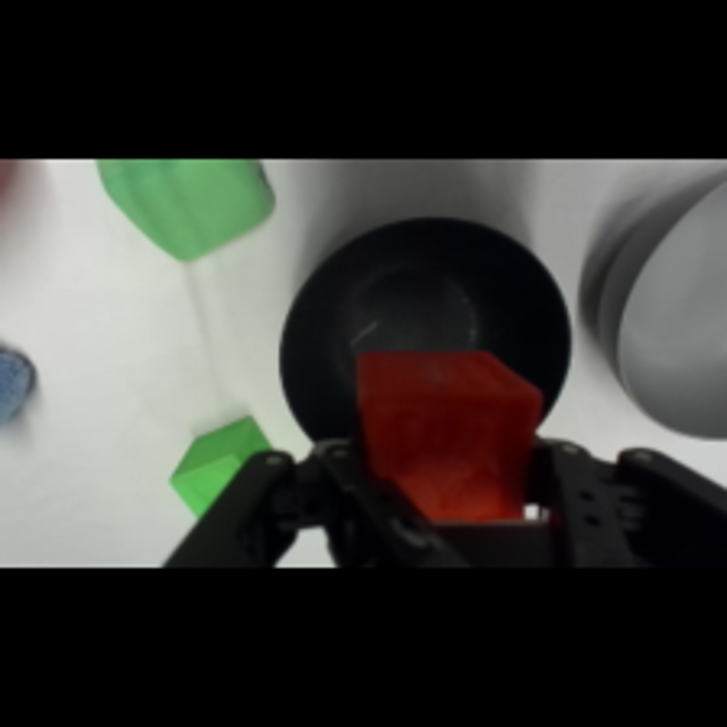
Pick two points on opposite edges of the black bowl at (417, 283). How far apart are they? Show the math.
Physical size ≈ 16.7 cm
Edge pixels: (285, 340), (562, 308)
Size in the image = √((562 − 285)² + (340 − 308)²) = 279 px
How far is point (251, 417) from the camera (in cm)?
32.6
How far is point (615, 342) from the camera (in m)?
0.240
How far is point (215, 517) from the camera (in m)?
0.089
